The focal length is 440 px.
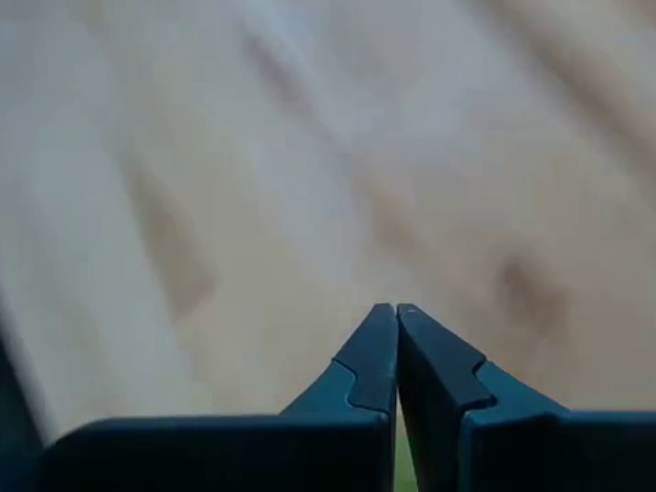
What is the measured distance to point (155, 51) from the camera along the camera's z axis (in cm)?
27.1

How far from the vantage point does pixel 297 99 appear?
0.234 meters

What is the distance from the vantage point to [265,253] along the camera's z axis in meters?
0.226

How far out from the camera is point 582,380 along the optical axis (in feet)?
0.560

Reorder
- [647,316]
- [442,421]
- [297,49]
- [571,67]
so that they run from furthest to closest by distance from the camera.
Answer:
[297,49]
[571,67]
[647,316]
[442,421]

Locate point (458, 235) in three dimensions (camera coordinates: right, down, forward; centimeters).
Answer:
(5.9, -0.5, 19.6)

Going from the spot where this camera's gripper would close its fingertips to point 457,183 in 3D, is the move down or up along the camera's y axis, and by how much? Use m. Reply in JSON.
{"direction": "up", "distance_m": 0.047}

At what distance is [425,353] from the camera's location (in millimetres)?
75

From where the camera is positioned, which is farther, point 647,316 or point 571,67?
point 571,67

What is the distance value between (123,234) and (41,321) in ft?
0.235

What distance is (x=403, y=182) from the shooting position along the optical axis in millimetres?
208

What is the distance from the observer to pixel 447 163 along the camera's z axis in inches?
7.97

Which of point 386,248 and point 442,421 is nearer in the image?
point 442,421

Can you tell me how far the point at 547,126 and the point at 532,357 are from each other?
10.1cm

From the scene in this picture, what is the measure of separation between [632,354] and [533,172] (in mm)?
84

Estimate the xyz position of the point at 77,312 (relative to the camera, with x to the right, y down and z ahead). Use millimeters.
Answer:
(-141, 37, 258)

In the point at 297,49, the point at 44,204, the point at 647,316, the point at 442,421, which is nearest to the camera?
the point at 442,421

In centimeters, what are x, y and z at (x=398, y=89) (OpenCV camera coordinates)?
(3.5, -7.7, 21.6)

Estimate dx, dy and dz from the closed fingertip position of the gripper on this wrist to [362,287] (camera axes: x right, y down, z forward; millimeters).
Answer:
(-2, 1, 98)

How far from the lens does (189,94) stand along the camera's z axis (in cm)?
25.7

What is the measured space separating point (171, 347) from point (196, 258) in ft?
0.156

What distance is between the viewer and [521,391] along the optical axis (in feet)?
0.203

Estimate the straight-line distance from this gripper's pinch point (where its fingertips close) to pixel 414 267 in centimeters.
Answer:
9.5

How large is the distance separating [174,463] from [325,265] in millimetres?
180

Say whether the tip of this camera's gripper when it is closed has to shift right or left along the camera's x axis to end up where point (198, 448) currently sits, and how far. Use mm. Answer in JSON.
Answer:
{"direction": "left", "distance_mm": 28}

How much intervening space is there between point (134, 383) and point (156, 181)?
0.360 ft

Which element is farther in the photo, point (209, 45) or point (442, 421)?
point (209, 45)
